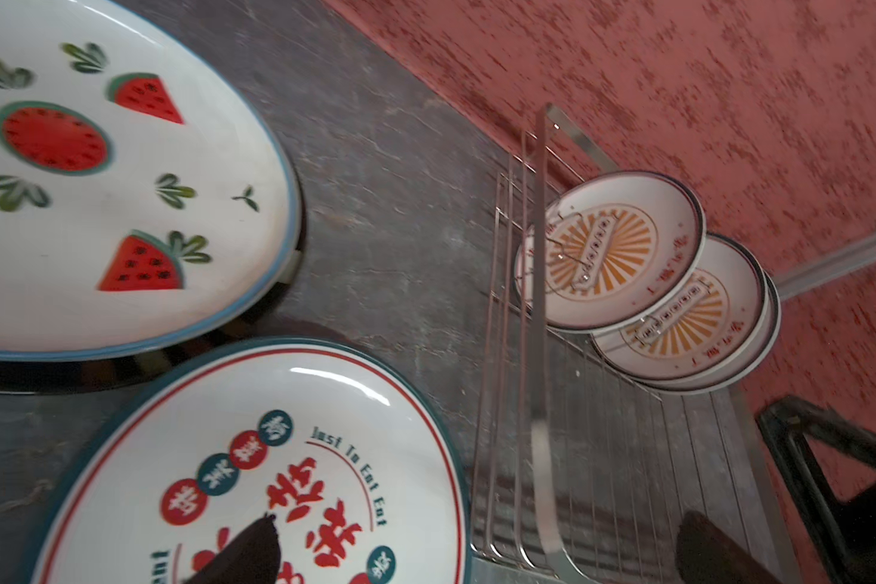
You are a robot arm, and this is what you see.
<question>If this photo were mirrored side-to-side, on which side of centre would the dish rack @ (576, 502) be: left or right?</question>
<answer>Left</answer>
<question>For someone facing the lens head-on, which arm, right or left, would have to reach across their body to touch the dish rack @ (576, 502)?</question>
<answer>Right</answer>
